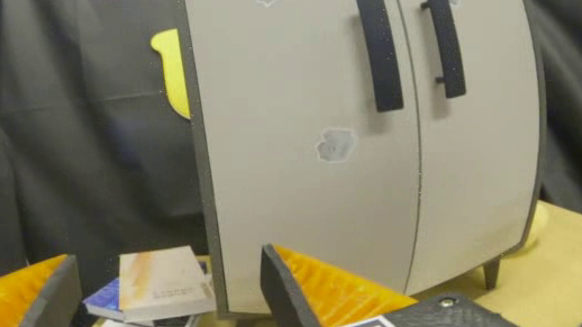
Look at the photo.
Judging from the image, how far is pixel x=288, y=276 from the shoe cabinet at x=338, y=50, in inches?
13 in or so.

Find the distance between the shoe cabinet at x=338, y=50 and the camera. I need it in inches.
Estimated at 16 in.

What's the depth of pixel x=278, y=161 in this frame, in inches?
17 in or so.

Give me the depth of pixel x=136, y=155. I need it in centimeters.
I'd say 95 cm.

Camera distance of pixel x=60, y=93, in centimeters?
83 cm from the camera.

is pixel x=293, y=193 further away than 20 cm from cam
Yes

